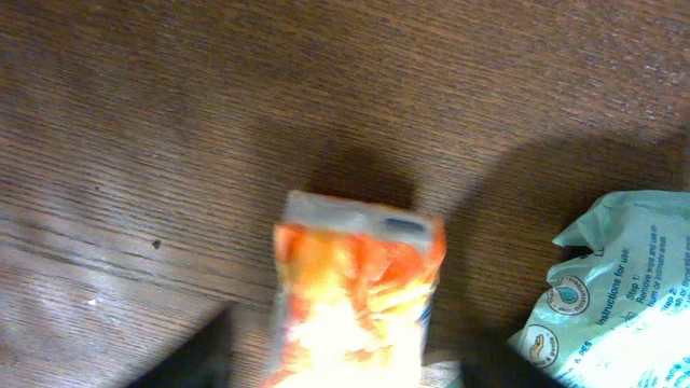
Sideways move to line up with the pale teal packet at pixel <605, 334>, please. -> Right by 0.073 meters.
